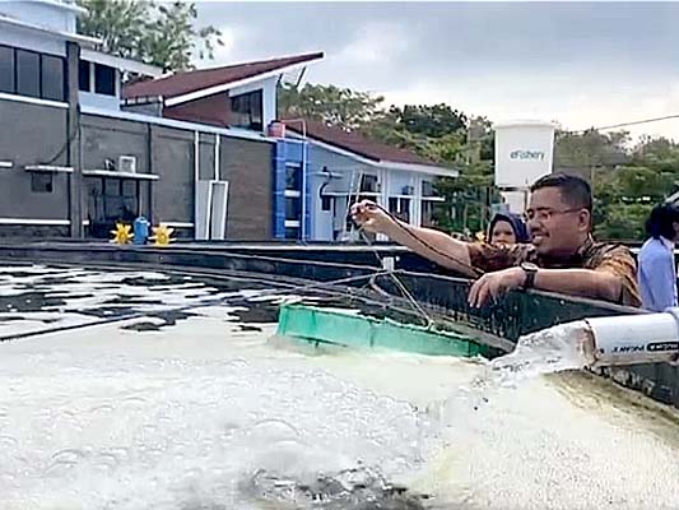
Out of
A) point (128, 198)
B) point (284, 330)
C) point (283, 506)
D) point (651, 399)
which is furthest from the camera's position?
point (128, 198)

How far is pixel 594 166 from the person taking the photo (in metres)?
35.1

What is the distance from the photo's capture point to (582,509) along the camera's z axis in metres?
3.04

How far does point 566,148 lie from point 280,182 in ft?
36.8

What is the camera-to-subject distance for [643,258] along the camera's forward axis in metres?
5.17

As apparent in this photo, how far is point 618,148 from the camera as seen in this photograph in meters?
38.6

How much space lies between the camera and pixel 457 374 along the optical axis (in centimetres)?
552

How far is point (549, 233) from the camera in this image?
14.2 ft

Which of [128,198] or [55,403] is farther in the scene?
[128,198]

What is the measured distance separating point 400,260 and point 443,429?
23.2 feet

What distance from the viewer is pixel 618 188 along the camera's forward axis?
3368 cm

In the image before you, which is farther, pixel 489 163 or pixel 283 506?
pixel 489 163

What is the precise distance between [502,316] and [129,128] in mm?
20570

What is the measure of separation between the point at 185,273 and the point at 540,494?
1016 cm

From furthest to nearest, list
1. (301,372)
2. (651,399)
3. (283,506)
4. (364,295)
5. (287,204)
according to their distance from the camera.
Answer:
1. (287,204)
2. (364,295)
3. (301,372)
4. (651,399)
5. (283,506)

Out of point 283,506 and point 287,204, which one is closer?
point 283,506

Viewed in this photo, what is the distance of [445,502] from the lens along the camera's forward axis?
319cm

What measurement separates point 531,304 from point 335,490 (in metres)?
2.18

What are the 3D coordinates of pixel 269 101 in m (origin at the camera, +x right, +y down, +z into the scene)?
(-2.05, -4.49, 31.57)

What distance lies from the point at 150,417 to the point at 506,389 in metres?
1.46

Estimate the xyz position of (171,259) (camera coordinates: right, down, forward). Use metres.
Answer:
(-2.18, 0.06, 14.05)

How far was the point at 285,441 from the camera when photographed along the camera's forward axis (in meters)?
4.03

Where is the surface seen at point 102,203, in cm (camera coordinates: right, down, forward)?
(-553, -121, 2531)
